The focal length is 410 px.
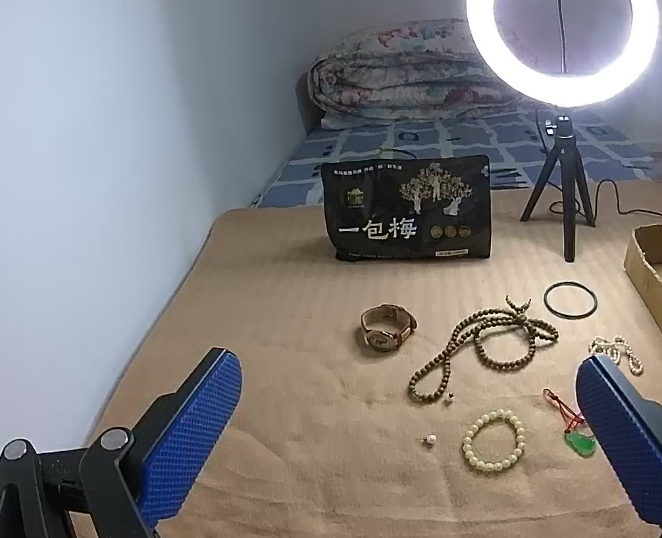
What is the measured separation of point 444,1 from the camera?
1346 millimetres

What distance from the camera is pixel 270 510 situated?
310 mm

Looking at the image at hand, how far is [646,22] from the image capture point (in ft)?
1.054

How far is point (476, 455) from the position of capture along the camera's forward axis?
0.314 m

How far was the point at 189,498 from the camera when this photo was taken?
327mm

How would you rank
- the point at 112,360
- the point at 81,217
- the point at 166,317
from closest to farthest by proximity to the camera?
the point at 81,217 < the point at 112,360 < the point at 166,317

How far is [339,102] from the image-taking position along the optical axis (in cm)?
122.1

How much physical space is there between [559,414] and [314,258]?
418 mm

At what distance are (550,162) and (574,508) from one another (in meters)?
0.471

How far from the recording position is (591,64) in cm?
39.5

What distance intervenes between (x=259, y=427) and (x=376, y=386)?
5.09 inches

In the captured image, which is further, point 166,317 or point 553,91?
point 166,317

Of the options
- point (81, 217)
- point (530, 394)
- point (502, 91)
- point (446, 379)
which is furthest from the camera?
point (502, 91)

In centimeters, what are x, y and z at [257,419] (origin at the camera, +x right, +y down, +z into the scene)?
(-8.0, 15.6, 39.8)

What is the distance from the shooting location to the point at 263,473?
0.343 metres

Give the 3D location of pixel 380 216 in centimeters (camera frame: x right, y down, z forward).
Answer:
(7.0, -7.5, 56.6)

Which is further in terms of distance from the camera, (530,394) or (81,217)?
(81,217)

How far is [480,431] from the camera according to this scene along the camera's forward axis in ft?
1.093

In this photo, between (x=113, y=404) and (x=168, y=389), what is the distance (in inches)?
3.21

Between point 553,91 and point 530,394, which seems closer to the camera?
point 530,394

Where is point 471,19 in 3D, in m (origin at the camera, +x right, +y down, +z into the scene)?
(0.167, -0.317, 0.420)

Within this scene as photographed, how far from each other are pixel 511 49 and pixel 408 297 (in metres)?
0.355

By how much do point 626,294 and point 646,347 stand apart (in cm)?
9.7
